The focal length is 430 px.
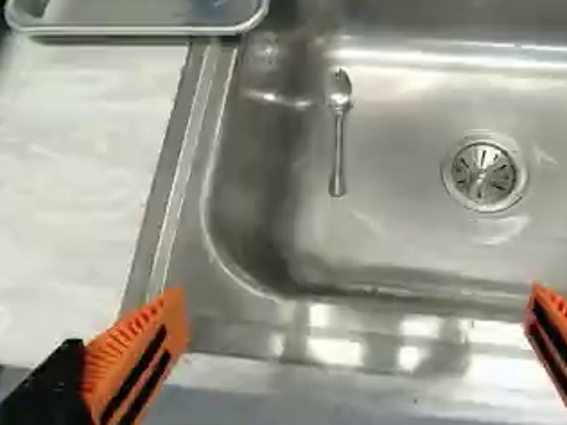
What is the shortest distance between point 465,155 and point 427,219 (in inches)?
4.18

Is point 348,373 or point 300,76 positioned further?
point 300,76

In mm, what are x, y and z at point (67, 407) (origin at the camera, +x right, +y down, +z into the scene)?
(-56, 52, 126)

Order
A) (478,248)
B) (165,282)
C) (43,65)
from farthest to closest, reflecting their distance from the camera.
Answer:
(478,248) → (43,65) → (165,282)

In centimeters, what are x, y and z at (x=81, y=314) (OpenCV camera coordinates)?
(-15.0, 7.7, 35.7)

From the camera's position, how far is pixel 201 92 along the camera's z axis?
0.389m

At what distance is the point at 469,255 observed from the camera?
50.8 centimetres

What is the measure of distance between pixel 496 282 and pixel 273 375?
31.7 cm

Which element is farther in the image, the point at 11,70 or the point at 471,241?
the point at 471,241

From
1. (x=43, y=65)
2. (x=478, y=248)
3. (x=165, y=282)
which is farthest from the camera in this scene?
(x=478, y=248)

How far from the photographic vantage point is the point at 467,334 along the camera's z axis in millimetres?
290

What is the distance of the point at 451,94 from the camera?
22.20 inches

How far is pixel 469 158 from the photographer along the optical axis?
54.6 cm

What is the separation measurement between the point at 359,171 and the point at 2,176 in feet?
1.228

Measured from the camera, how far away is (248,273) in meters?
0.351

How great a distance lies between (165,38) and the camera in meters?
0.412

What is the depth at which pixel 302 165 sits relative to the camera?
1.859 ft

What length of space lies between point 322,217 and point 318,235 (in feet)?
0.079

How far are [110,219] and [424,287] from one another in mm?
346

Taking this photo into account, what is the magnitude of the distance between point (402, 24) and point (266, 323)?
0.445 metres

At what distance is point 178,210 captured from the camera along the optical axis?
363 millimetres

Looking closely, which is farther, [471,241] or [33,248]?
[471,241]

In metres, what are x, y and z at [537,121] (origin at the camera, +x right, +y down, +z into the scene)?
(0.343, -0.124, 0.534)
